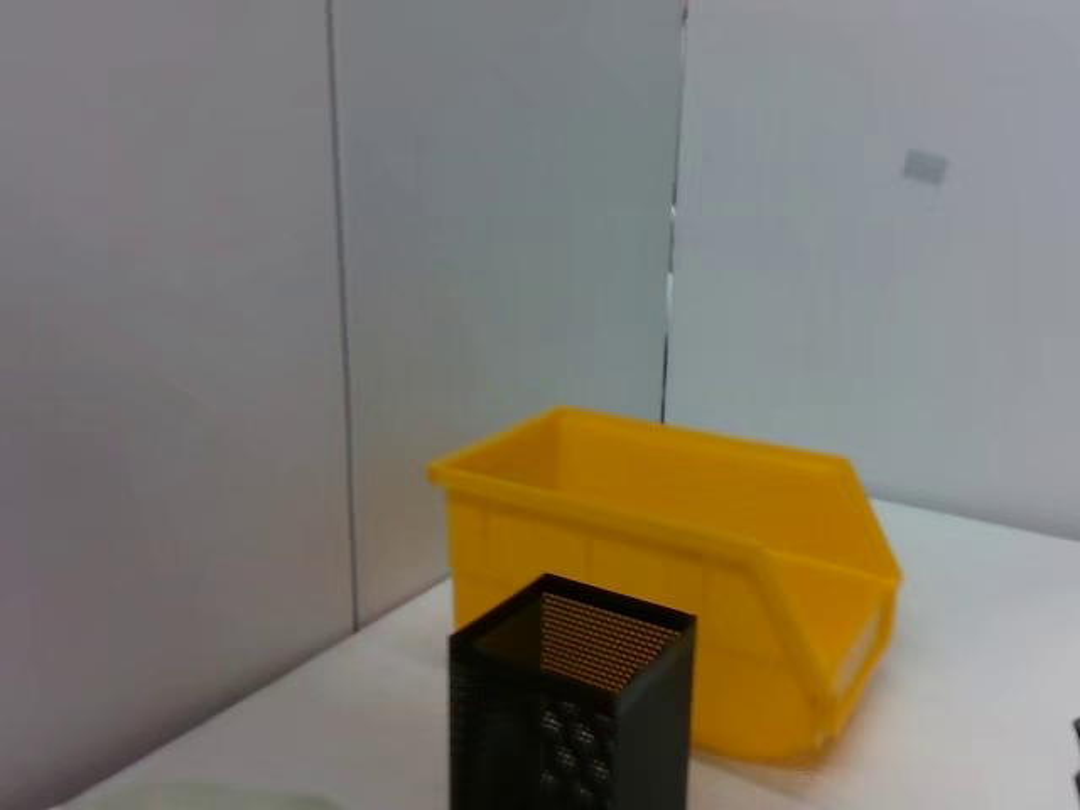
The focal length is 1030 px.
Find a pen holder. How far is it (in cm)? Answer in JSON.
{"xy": [572, 718], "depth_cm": 36.1}
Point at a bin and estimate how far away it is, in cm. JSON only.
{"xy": [675, 559], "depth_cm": 47.8}
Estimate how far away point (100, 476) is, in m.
0.458
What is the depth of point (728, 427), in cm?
92.7
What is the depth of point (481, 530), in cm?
53.1
